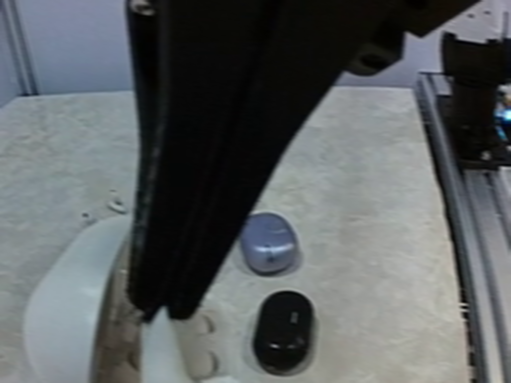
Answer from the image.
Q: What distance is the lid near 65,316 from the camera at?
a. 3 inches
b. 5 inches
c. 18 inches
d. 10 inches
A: a
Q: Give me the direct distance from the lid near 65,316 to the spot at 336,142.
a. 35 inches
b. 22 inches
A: b
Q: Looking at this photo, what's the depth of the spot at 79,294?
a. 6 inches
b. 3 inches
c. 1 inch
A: b
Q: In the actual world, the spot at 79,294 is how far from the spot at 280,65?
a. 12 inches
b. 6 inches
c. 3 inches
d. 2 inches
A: d
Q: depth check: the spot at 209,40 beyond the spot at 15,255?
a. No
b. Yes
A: a
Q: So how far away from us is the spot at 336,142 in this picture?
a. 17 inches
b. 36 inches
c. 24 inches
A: c
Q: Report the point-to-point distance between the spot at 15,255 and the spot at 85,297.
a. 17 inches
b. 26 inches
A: a
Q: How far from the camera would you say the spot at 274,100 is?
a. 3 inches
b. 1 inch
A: a
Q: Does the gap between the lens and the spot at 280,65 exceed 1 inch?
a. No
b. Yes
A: b
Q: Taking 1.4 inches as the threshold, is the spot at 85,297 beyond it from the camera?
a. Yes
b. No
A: a
